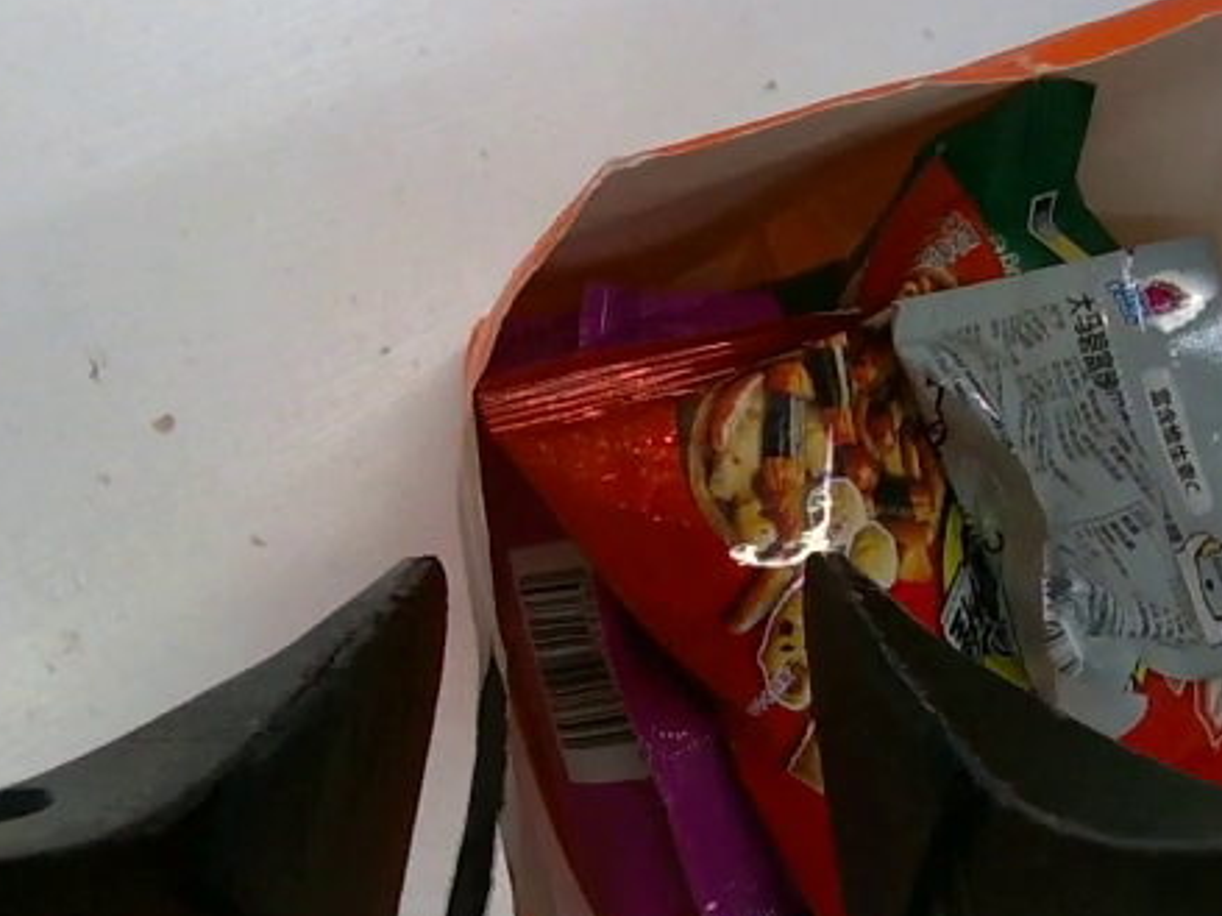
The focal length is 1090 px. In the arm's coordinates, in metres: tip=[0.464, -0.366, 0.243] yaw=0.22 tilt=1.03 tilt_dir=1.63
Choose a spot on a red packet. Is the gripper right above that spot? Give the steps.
Red packet: at (725, 466)
Spot straight below the gripper: (597, 567)
Offset right in the picture ≈ 0.019 m
Offset up in the picture ≈ 0.016 m
Picture right, in the arm's axes = (cos(yaw), sin(yaw)) = (cos(0.22), sin(0.22)) = (0.976, 0.218)
Picture up, in the arm's axes = (-sin(yaw), cos(yaw)) = (-0.218, 0.976)
Move = offset right × picture right + offset up × picture up = 0.019 × (0.976, 0.218) + 0.016 × (-0.218, 0.976) = (0.015, 0.020) m
New position = tip + move = (0.464, -0.366) + (0.015, 0.020) = (0.479, -0.346) m
Length of the move = √(0.015² + 0.020²) = 0.025 m
Lined up (within 0.02 m)? 0.025 ≥ 0.02, so no
